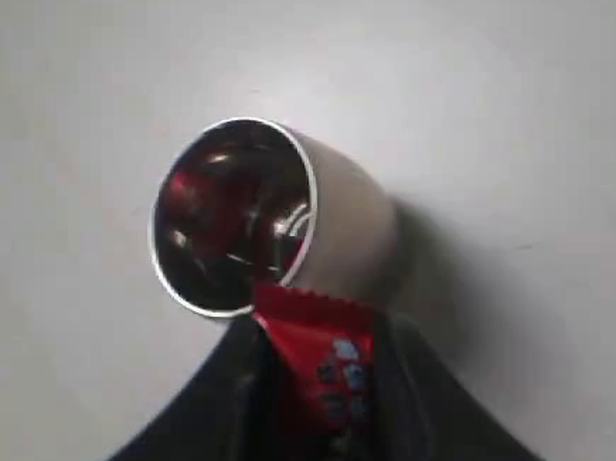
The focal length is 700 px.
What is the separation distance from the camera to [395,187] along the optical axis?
0.286m

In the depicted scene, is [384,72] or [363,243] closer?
[363,243]

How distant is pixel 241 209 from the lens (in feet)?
0.876

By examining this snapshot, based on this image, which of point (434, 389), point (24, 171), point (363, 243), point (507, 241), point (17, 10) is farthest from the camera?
point (17, 10)

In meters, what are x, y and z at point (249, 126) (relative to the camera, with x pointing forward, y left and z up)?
(0.230, 0.019, 0.035)

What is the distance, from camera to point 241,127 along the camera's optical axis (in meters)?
0.233

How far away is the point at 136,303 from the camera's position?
343mm

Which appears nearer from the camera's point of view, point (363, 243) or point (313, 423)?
point (313, 423)

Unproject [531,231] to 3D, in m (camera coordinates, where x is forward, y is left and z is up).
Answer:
(0.253, -0.081, 0.000)

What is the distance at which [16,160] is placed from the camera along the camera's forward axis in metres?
0.419

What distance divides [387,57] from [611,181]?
110 mm

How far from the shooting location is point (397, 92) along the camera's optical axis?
0.295m

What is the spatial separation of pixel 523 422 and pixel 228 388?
0.176 metres

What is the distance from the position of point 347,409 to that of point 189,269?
15.0 centimetres

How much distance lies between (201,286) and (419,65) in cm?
13.3

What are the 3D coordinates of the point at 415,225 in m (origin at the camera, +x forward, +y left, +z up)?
(0.277, -0.043, 0.002)

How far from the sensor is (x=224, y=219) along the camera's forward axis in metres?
0.263

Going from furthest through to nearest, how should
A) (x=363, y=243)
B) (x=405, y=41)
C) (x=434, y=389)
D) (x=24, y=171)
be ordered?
(x=24, y=171), (x=405, y=41), (x=363, y=243), (x=434, y=389)

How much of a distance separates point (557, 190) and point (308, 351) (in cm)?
17.7

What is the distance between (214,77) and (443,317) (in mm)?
173

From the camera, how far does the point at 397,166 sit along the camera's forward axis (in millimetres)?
287

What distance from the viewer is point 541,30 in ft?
0.882

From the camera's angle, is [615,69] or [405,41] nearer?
[615,69]
